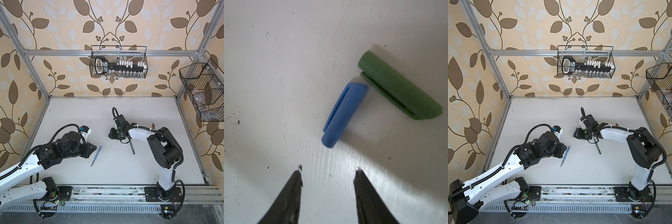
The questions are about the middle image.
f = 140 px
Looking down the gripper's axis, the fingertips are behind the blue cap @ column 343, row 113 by 3 cm.
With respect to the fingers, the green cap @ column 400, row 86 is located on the right.
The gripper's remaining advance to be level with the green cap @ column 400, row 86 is 2 cm.
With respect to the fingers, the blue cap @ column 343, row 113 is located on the right.
